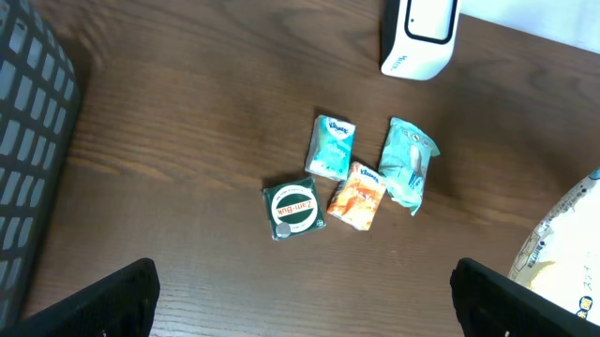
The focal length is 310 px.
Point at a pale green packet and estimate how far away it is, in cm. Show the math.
Position in the image: (409, 149)
Opposite edges: (381, 158), (426, 174)
Span in the image = sqrt((426 - 381)^2 + (174 - 158)^2) = 48 px
Real span: about 6.0 cm
Distance from the camera = focal length * real span / span in the image = 310 * 6.0 / 48 = 38.8 cm
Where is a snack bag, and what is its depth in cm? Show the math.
Position in the image: (361, 191)
Opposite edges: (346, 222), (372, 170)
Span in the image = sqrt((372 - 346)^2 + (222 - 170)^2) = 58 px
Real span: about 7.4 cm
Distance from the camera = focal length * real span / span in the image = 310 * 7.4 / 58 = 39.6 cm
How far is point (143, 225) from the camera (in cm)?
34.5
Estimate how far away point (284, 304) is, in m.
0.364
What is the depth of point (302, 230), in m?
0.362
